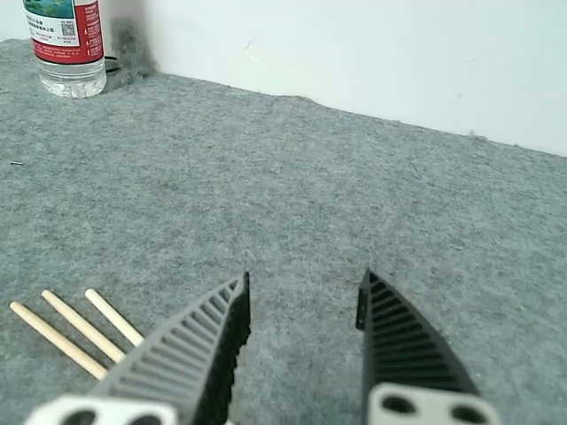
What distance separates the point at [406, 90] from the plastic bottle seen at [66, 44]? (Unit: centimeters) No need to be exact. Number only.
33
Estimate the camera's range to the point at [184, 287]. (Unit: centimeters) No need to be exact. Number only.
25
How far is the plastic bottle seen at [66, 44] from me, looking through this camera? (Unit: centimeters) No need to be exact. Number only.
37
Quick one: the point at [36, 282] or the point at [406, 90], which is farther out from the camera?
point at [406, 90]
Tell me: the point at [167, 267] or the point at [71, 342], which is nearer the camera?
point at [71, 342]
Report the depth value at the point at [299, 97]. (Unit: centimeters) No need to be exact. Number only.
45
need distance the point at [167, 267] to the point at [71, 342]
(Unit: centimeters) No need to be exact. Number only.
7
